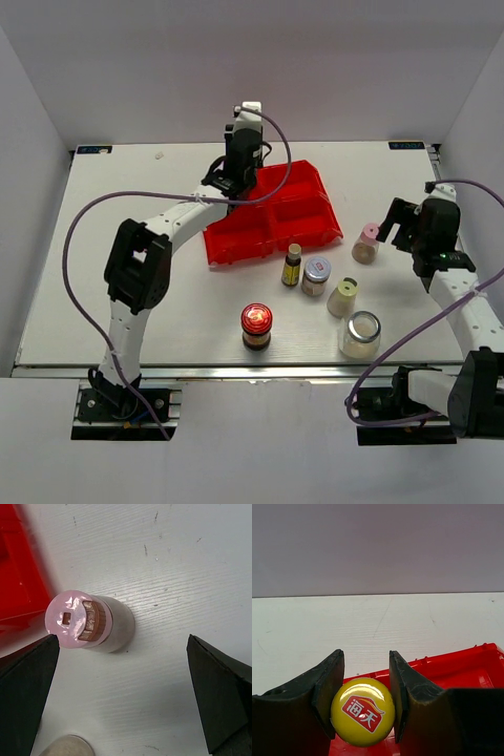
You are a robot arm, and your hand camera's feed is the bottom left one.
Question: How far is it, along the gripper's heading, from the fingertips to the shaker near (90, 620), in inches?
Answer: 1.2 in.

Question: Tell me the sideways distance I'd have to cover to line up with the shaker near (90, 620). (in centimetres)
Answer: Left 2.7 cm.

